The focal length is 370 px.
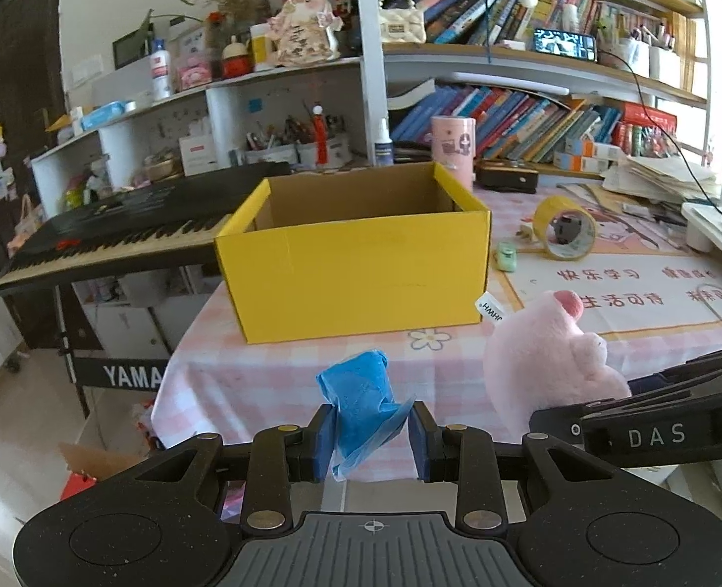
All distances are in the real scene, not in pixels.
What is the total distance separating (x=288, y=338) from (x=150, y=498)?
300 mm

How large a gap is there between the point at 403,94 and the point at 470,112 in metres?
0.172

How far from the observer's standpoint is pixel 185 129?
1050 mm

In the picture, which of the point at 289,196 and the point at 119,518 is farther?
the point at 289,196

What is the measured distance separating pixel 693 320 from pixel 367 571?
1.619ft

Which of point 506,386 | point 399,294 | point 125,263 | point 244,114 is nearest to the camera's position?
point 506,386

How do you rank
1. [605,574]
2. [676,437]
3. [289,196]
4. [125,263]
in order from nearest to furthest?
[605,574], [676,437], [289,196], [125,263]

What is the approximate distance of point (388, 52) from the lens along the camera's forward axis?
0.719 meters

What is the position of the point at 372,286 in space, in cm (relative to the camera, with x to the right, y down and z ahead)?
(1.0, -0.7, 32.8)

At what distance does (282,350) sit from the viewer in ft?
1.145

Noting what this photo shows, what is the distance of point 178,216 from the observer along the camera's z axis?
714mm

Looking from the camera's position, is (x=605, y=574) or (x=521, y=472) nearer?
(x=605, y=574)

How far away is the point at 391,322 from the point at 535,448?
0.271 meters

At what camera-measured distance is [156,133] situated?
1057 millimetres

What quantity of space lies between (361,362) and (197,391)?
0.291 metres

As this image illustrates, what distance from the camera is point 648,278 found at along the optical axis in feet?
1.333

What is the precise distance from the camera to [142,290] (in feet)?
3.529

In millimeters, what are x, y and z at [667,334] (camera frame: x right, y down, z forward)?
(342, 38, 308)

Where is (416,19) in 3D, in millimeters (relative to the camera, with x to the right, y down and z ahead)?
(112, -601, 638)

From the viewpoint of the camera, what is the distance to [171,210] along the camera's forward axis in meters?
0.743

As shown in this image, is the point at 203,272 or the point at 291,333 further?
the point at 203,272

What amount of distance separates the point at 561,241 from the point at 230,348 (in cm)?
48.5

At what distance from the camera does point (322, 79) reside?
0.957 metres
